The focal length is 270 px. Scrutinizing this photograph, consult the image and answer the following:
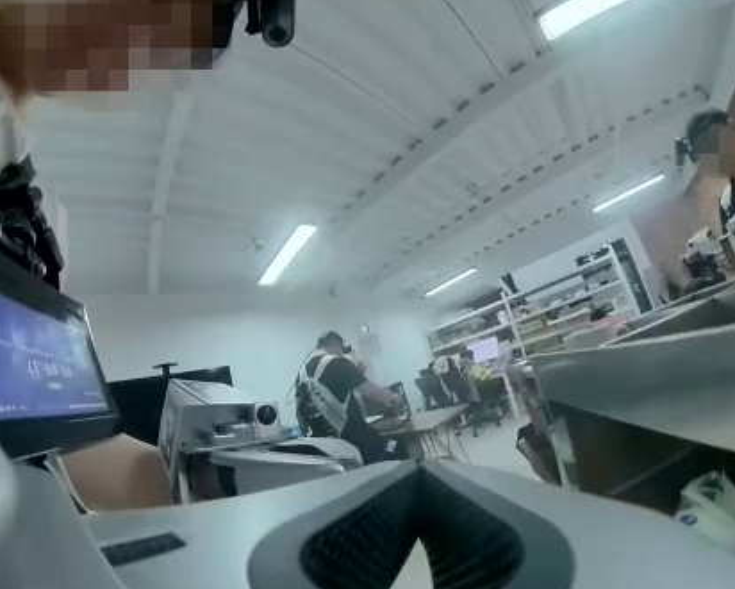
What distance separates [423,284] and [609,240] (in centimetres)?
307.5

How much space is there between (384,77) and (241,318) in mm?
3116

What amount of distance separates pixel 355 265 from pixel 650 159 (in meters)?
4.338

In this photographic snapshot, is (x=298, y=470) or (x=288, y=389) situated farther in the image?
(x=288, y=389)

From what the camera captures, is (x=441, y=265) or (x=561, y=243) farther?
(x=441, y=265)

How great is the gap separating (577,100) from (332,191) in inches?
90.59

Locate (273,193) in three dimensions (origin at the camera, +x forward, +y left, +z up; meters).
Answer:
(2.302, 0.822, 0.868)

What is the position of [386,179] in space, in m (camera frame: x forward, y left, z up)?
(2.363, -0.144, 1.039)

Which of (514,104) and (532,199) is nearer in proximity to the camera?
(514,104)

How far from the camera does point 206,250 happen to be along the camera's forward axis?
9.029 ft

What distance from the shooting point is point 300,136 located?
1825 mm

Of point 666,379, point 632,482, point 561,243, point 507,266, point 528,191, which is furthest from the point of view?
point 507,266

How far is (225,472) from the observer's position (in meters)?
0.151

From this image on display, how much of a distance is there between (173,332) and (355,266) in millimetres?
2520

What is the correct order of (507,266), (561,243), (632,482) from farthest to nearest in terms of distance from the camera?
(507,266)
(561,243)
(632,482)

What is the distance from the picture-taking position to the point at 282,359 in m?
3.519

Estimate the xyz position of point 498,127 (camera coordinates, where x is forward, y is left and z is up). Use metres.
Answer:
(1.922, -1.034, 1.444)

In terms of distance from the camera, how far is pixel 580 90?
148.8 centimetres

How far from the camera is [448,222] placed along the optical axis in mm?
3332

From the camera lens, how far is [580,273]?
2.899 meters

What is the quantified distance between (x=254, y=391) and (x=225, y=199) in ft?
7.266

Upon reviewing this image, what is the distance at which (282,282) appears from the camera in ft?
12.617

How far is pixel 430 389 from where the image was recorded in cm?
357.3
